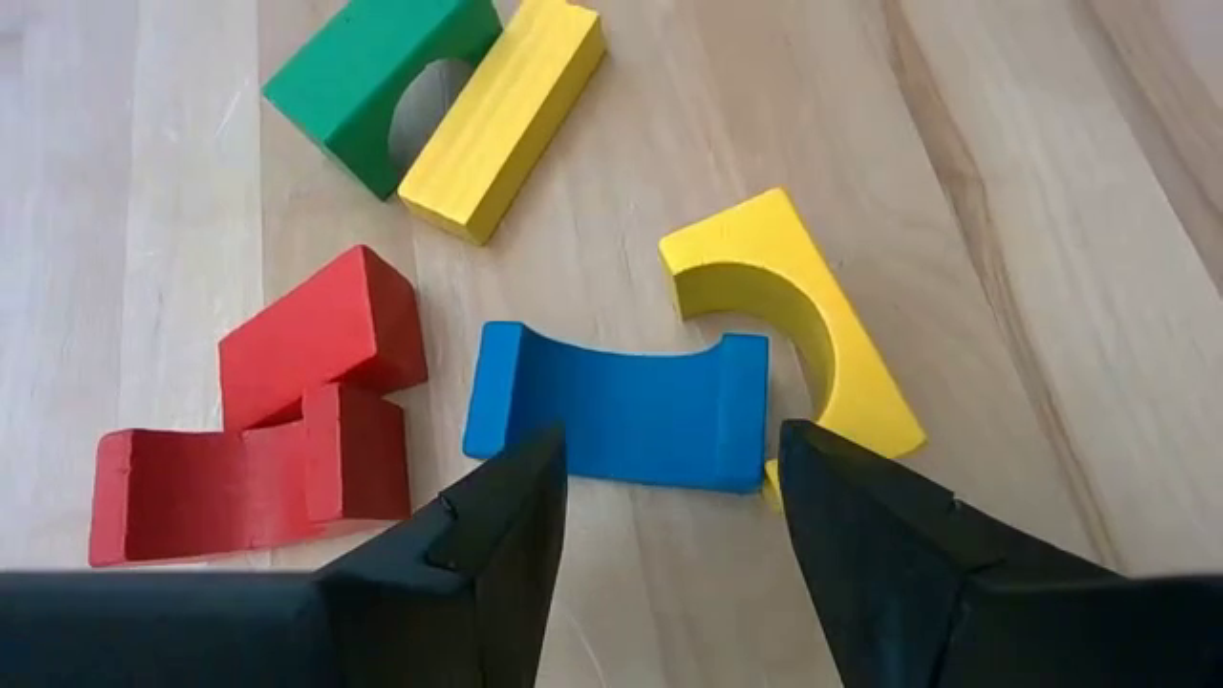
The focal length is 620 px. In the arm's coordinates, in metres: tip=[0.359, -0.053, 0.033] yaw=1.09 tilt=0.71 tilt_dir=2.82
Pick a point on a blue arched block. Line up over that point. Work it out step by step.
Blue arched block: at (616, 406)
Where the gripper would land: (680, 479)
Error right in the picture ≈ -0.014 m
Error up in the picture ≈ 0.016 m
Picture right, in the arm's axes = (cos(yaw), sin(yaw)) = (cos(1.09), sin(1.09)) = (0.462, 0.887)
Picture up, in the arm's axes = (-sin(yaw), cos(yaw)) = (-0.887, 0.462)
Move = error right * picture right + error up * picture up = -0.014 * (0.462, 0.887) + 0.016 * (-0.887, 0.462) = (-0.021, -0.005) m
New position = tip + move = (0.359, -0.053) + (-0.021, -0.005) = (0.338, -0.058) m
Distance to move = sqrt((-0.021)^2 + (-0.005)^2) = 0.022 m
Lined up already (within 0.02 m)? 0.022 >= 0.02, so no
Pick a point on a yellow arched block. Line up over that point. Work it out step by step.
Yellow arched block: at (793, 327)
Where the gripper would land: (680, 479)
Error right in the picture ≈ 0.027 m
Error up in the picture ≈ 0.033 m
Picture right, in the arm's axes = (cos(yaw), sin(yaw)) = (cos(1.09), sin(1.09)) = (0.462, 0.887)
Picture up, in the arm's axes = (-sin(yaw), cos(yaw)) = (-0.887, 0.462)
Move = error right * picture right + error up * picture up = 0.027 * (0.462, 0.887) + 0.033 * (-0.887, 0.462) = (-0.017, 0.039) m
New position = tip + move = (0.359, -0.053) + (-0.017, 0.039) = (0.342, -0.014) m
Distance to move = sqrt((-0.017)^2 + 0.039^2) = 0.043 m
Lined up already (within 0.02 m)? 0.043 >= 0.02, so no
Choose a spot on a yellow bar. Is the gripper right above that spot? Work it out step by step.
Yellow bar: at (501, 117)
Where the gripper would land: (680, 479)
Error right in the picture ≈ -0.045 m
Error up in the picture ≈ 0.096 m
Picture right, in the arm's axes = (cos(yaw), sin(yaw)) = (cos(1.09), sin(1.09)) = (0.462, 0.887)
Picture up, in the arm's axes = (-sin(yaw), cos(yaw)) = (-0.887, 0.462)
Move = error right * picture right + error up * picture up = -0.045 * (0.462, 0.887) + 0.096 * (-0.887, 0.462) = (-0.106, 0.004) m
New position = tip + move = (0.359, -0.053) + (-0.106, 0.004) = (0.253, -0.049) m
Distance to move = sqrt((-0.106)^2 + 0.004^2) = 0.106 m
Lined up (within 0.02 m)? 0.106 >= 0.02, so no
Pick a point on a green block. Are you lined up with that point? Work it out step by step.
Green block: at (373, 77)
Where the gripper would land: (680, 479)
Error right in the picture ≈ -0.074 m
Error up in the picture ≈ 0.099 m
Picture right, in the arm's axes = (cos(yaw), sin(yaw)) = (cos(1.09), sin(1.09)) = (0.462, 0.887)
Picture up, in the arm's axes = (-sin(yaw), cos(yaw)) = (-0.887, 0.462)
Move = error right * picture right + error up * picture up = -0.074 * (0.462, 0.887) + 0.099 * (-0.887, 0.462) = (-0.122, -0.020) m
New position = tip + move = (0.359, -0.053) + (-0.122, -0.020) = (0.237, -0.073) m
Distance to move = sqrt((-0.122)^2 + (-0.020)^2) = 0.124 m
Lined up (within 0.02 m)? 0.124 >= 0.02, so no
